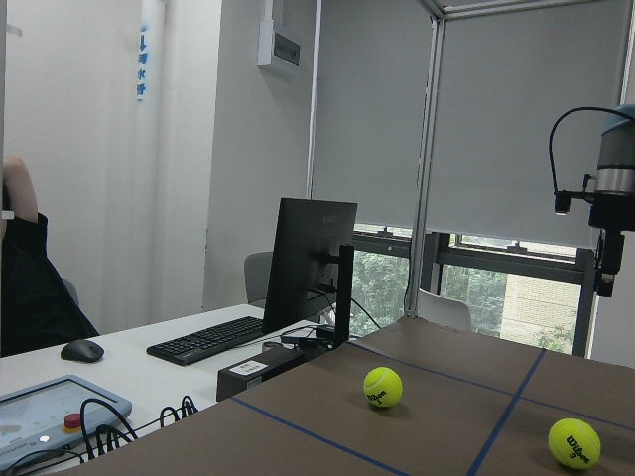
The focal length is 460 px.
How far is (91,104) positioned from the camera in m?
2.389

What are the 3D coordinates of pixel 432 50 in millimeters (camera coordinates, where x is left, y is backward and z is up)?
(-369, -1484, 613)

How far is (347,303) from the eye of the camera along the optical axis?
1.269 meters

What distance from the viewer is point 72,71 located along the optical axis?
229.2cm

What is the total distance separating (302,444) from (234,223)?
6.147 feet

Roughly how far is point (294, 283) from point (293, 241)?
0.341ft

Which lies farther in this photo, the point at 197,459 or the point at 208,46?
the point at 208,46

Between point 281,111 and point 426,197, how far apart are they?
4.852 ft

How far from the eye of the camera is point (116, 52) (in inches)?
96.53

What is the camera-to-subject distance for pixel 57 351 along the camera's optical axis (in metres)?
1.259

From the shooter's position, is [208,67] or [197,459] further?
[208,67]

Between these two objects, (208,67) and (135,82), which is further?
(135,82)

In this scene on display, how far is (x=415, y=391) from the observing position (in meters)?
0.960

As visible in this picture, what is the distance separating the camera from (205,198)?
93.56 inches

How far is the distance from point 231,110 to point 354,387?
1.825 m

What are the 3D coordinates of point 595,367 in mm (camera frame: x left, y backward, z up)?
(-732, -1208, -336)

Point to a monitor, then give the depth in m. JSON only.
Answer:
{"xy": [308, 257], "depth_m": 1.141}

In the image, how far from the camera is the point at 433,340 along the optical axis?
1328 mm
